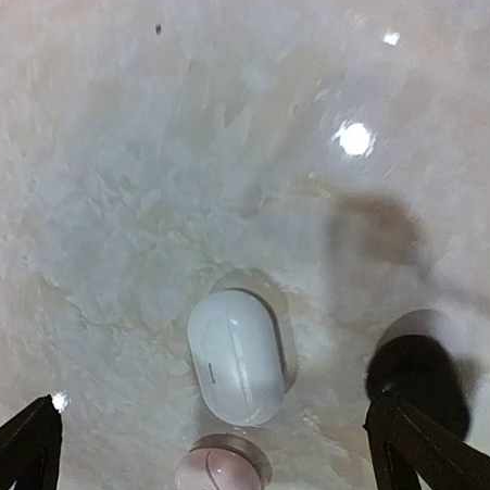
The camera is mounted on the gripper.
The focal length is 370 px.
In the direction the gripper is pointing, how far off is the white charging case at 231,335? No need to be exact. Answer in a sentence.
The gripper's remaining advance to be level with the white charging case at 231,335 is 61 millimeters.
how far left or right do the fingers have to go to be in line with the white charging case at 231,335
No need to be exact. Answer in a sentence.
The lateral shift required before the jaws line up with the white charging case at 231,335 is 9 millimeters right.
